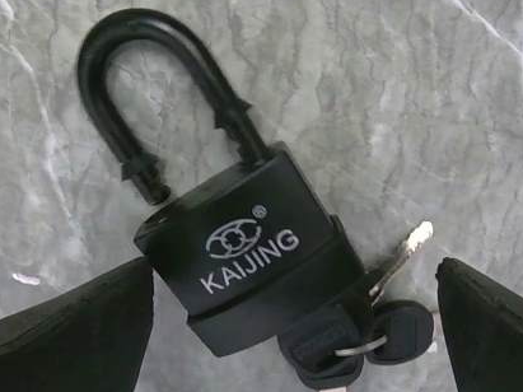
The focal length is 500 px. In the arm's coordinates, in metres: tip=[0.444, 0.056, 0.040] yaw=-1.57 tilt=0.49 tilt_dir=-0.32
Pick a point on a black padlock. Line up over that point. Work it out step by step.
Black padlock: pixel (250, 251)
Where the gripper would land: (294, 271)
Gap right in the picture ~ -0.013 m
Gap up in the picture ~ 0.008 m
Picture right, in the arm's axes = (cos(yaw), sin(yaw)) = (cos(-1.57), sin(-1.57)) = (0.001, -1.000)
Picture up, in the arm's axes = (-sin(yaw), cos(yaw)) = (1.000, 0.001)
Move = gap right * picture right + gap up * picture up = -0.013 * (0.001, -1.000) + 0.008 * (1.000, 0.001) = (0.008, 0.013) m
Goal = tip + move = (0.444, 0.056) + (0.008, 0.013) = (0.452, 0.069) m
Length of the move = sqrt(0.008**2 + 0.013**2) = 0.015 m
Lined up before the move (within 0.02 m)? 0.015 < 0.02, so yes
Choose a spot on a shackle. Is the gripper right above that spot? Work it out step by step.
Shackle: pixel (122, 27)
Where the gripper would land: (294, 271)
Gap right in the picture ~ -0.043 m
Gap up in the picture ~ 0.068 m
Picture right, in the arm's axes = (cos(yaw), sin(yaw)) = (cos(-1.57), sin(-1.57)) = (0.001, -1.000)
Picture up, in the arm's axes = (-sin(yaw), cos(yaw)) = (1.000, 0.001)
Move = gap right * picture right + gap up * picture up = -0.043 * (0.001, -1.000) + 0.068 * (1.000, 0.001) = (0.068, 0.043) m
Goal = tip + move = (0.444, 0.056) + (0.068, 0.043) = (0.512, 0.099) m
Length of the move = sqrt(0.068**2 + 0.043**2) = 0.080 m
Lined up (within 0.02 m)? 0.080 >= 0.02, so no
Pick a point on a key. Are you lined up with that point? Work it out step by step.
Key: pixel (406, 321)
Where the gripper would land: (294, 271)
Gap right in the picture ~ 0.044 m
Gap up in the picture ~ -0.038 m
Picture right, in the arm's axes = (cos(yaw), sin(yaw)) = (cos(-1.57), sin(-1.57)) = (0.001, -1.000)
Picture up, in the arm's axes = (-sin(yaw), cos(yaw)) = (1.000, 0.001)
Move = gap right * picture right + gap up * picture up = 0.044 * (0.001, -1.000) + (-0.038) * (1.000, 0.001) = (-0.038, -0.044) m
Goal = tip + move = (0.444, 0.056) + (-0.038, -0.044) = (0.406, 0.012) m
Length of the move = sqrt((-0.038)**2 + (-0.044)**2) = 0.058 m
Lined up (within 0.02 m)? 0.058 >= 0.02, so no
